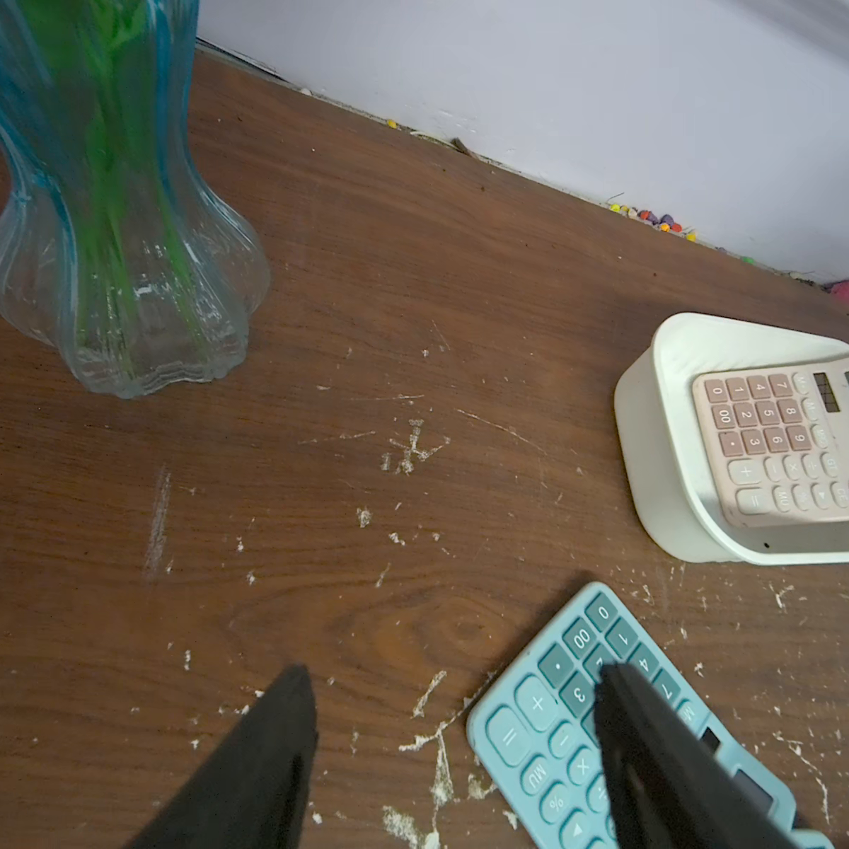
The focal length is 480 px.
If the robot picked up the teal calculator seen at x=533, y=726, it would carry it to the white storage box seen at x=697, y=343 by moving it to the right in the frame.
In terms of distance from the viewer, the white storage box seen at x=697, y=343 is, compared with the teal calculator seen at x=533, y=726, farther.
The answer for where the white storage box seen at x=697, y=343 is vertically in the image relative to the teal calculator seen at x=533, y=726 is up.
